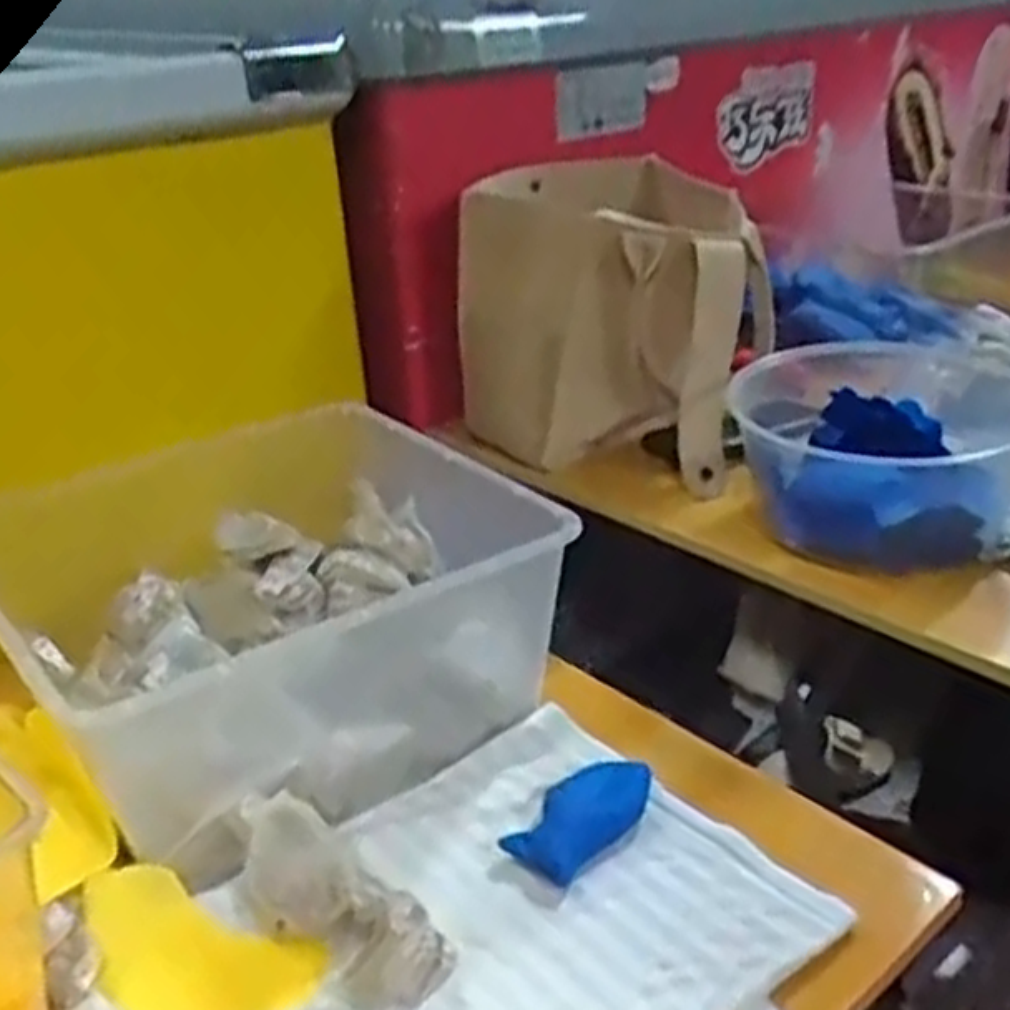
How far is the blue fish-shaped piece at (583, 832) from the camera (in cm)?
63.0
